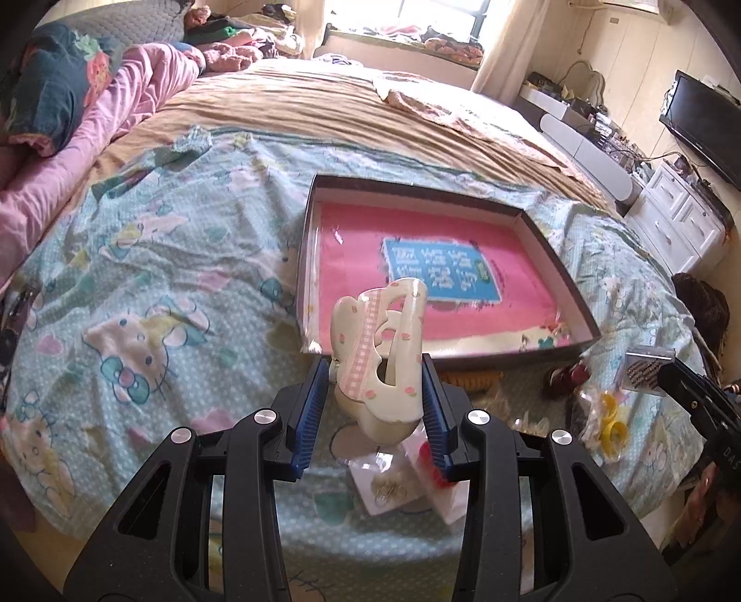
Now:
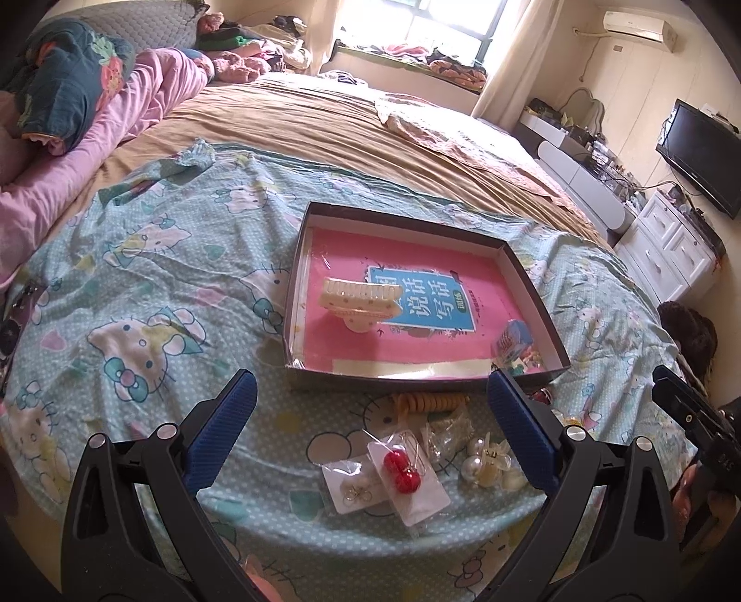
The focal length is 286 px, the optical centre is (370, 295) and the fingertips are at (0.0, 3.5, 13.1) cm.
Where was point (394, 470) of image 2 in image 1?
[432, 461]
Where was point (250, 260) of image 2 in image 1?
[255, 239]
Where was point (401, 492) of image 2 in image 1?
[441, 485]
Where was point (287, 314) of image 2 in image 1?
[299, 293]
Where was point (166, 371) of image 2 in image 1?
[167, 366]
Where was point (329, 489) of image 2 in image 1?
[358, 488]
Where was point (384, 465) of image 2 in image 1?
[419, 456]
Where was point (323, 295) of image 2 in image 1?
[337, 271]
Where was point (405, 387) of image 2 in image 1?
[436, 366]
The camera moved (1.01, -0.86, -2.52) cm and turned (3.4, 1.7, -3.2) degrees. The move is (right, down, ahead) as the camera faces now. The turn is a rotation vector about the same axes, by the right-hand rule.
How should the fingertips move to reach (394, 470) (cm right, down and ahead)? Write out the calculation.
Match in image 1: (432, 461)
Lens distortion: too large to triangulate
Depth by eye ≈ 16.1 cm
Right of the camera ≈ 1.6 cm
Down from the camera ≈ 11.4 cm
From the fingertips = (right, down, depth) - fingertips = (1.6, 11.4, 16.1) - (0.0, 3.5, 13.1) = (1.6, 7.9, 3.0) cm
Would the fingertips close on that exact spot? no
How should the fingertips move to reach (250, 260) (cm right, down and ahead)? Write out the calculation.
Match in image 1: (255, 239)
Lens distortion: too large to triangulate
Depth by eye ≈ 28.3 cm
Right of the camera ≈ -12.7 cm
Down from the camera ≈ -3.7 cm
From the fingertips = (right, down, depth) - fingertips = (-12.7, -3.7, 28.3) - (0.0, 3.5, 13.1) = (-12.7, -7.2, 15.2) cm
Would the fingertips close on that exact spot? no
